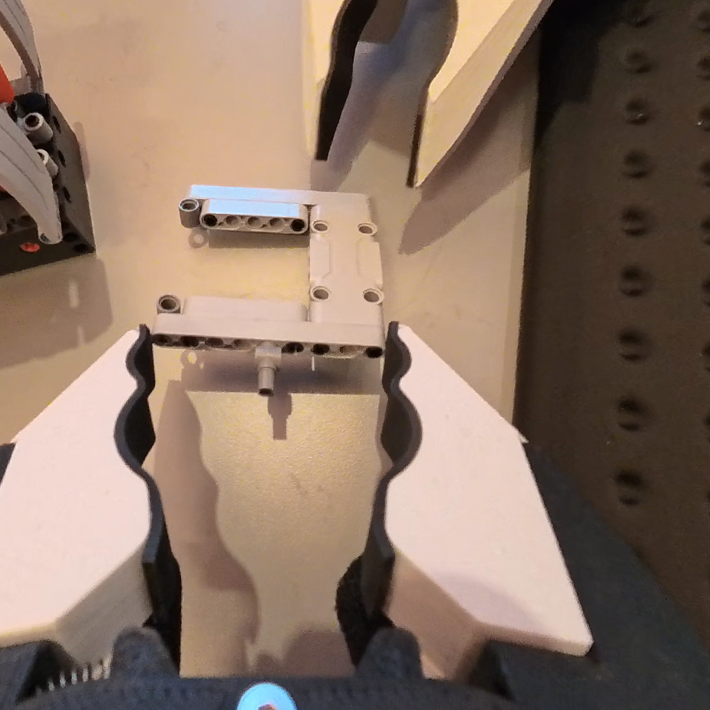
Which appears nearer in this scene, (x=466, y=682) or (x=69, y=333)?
(x=466, y=682)

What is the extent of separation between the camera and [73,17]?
0.704ft

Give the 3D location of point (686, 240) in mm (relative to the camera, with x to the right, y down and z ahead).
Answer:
(102, -36, 179)

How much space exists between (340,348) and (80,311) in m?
0.103

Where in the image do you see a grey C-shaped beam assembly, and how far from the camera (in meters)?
[344, 256], 0.169 meters

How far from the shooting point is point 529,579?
7.0 cm

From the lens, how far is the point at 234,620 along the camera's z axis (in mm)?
147

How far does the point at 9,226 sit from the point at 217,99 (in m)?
0.104

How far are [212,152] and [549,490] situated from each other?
180 mm

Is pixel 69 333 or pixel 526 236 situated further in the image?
pixel 526 236

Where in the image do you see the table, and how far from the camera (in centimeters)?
[192,17], 21.9 centimeters

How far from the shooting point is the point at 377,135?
0.681 feet

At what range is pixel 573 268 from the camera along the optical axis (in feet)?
0.582

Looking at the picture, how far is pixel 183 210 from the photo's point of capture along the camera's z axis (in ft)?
0.566

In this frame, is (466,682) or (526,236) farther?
(526,236)

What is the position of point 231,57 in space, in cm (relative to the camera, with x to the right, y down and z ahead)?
(-5.6, -13.0, 21.4)

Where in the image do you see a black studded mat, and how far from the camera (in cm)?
(696, 363), 16.6 cm

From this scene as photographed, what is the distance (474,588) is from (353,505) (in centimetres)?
9.8

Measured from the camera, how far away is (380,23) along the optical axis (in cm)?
18.8

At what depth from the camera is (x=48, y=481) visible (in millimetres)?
73
